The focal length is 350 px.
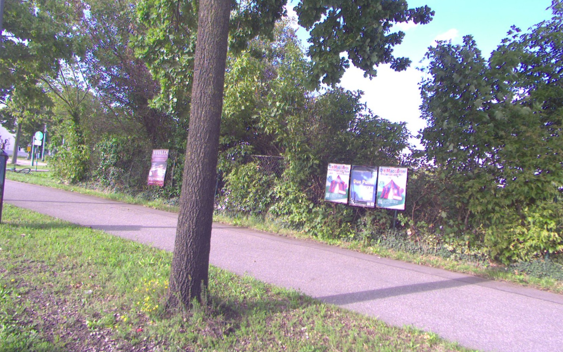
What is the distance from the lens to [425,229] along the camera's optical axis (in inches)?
313

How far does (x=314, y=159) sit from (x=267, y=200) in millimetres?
1788

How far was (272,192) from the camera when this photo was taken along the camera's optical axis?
9.03 meters

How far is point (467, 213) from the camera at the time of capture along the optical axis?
22.5 feet

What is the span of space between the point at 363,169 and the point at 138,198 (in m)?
8.02

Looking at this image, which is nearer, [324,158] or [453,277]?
[453,277]

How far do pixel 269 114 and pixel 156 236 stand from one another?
4.07 meters

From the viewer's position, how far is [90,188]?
13.9 meters

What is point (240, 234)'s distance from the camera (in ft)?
26.2

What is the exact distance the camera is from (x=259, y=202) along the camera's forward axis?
9.29m

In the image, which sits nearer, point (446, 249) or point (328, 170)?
point (446, 249)

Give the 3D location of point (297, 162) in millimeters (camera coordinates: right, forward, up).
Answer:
(397, 8473, 321)

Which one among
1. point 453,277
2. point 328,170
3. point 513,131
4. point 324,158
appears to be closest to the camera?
point 453,277

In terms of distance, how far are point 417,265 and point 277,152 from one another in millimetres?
5578

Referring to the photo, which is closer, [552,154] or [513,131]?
[552,154]

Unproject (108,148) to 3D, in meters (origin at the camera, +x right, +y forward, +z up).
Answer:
(-6.55, 13.56, 0.98)

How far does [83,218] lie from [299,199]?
4990 millimetres

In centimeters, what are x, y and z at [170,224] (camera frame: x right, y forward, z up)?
(-269, 852, -113)

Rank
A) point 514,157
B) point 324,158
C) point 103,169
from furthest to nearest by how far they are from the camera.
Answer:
point 103,169 > point 324,158 > point 514,157

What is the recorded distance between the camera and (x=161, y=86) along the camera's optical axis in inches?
232

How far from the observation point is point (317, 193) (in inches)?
392

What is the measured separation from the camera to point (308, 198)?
8.45 m

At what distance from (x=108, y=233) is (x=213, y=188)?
415 centimetres
